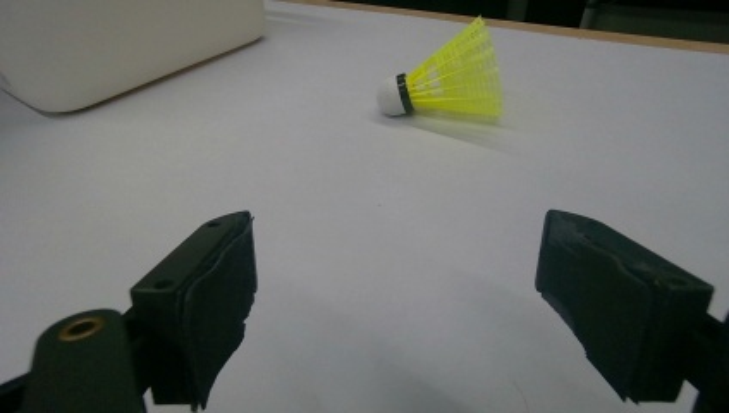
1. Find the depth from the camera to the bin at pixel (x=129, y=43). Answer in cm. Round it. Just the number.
31
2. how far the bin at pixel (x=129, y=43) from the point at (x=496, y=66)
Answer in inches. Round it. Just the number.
11
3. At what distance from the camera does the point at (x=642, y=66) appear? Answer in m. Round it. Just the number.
0.31
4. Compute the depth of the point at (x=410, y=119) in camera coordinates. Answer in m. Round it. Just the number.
0.27
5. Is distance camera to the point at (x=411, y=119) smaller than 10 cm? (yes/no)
No.
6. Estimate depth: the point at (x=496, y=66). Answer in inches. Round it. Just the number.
9
